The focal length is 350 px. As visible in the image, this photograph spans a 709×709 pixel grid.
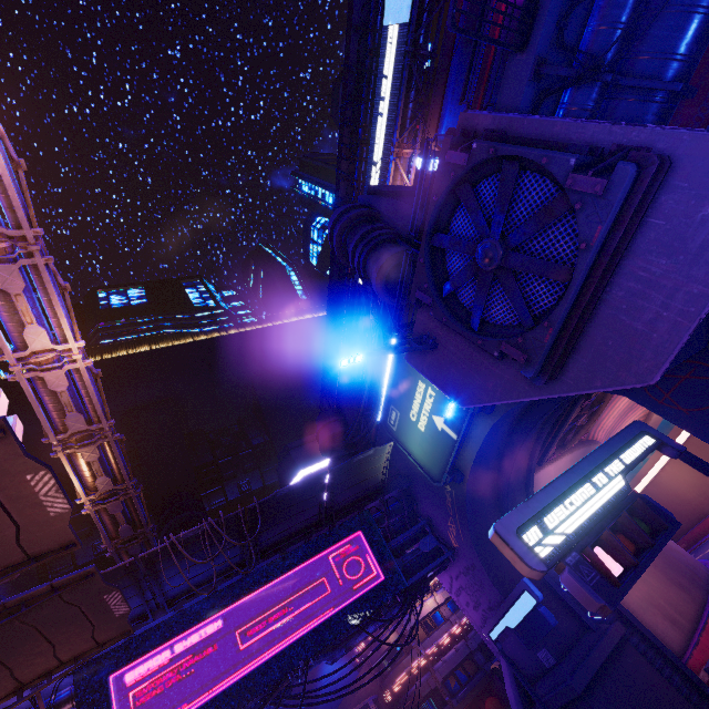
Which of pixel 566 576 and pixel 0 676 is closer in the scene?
pixel 566 576

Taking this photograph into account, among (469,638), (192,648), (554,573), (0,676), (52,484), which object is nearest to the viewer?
(52,484)

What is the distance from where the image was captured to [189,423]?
79.8 meters

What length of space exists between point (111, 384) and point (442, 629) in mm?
68152

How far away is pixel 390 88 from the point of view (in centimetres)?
3519

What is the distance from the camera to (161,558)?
14523mm

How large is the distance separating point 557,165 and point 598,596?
22.0ft

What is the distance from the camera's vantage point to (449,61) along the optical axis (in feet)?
103

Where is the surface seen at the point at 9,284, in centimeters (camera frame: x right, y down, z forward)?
(-1328, -271, 1364)

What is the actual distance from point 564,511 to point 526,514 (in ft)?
2.47

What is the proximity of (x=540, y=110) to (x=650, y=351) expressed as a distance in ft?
19.7

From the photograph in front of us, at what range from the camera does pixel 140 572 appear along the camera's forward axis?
14250 mm

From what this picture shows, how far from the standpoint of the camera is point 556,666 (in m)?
16.5

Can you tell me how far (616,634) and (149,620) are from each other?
2153cm

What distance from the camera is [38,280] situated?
14.4 m

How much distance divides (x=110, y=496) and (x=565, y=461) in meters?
29.8

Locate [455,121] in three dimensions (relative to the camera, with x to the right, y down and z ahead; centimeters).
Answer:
(928, -2136, 3247)

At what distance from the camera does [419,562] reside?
20.5m

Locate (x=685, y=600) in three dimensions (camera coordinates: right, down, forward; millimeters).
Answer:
(19064, 14210, 20438)

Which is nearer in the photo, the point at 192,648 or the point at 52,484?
the point at 52,484

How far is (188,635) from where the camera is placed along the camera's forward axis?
50.4ft

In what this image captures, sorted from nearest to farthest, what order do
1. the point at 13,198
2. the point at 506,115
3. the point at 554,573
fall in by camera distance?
the point at 506,115 < the point at 13,198 < the point at 554,573

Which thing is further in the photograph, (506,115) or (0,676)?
(0,676)
